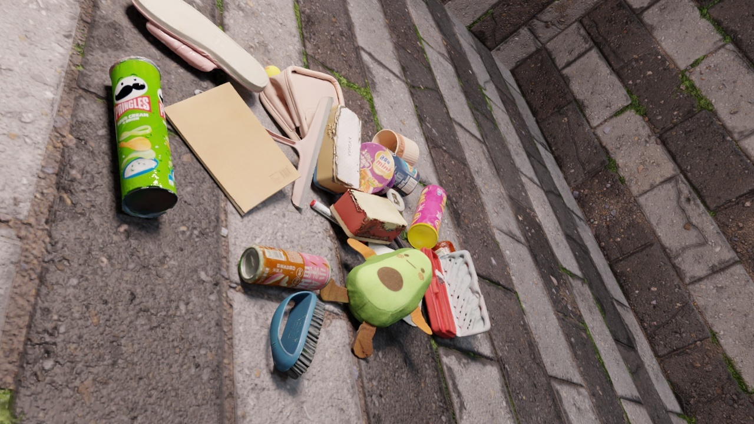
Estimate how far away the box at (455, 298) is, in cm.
116.9
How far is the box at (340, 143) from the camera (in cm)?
109.2
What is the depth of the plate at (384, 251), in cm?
109.9
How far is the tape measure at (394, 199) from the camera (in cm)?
125.4
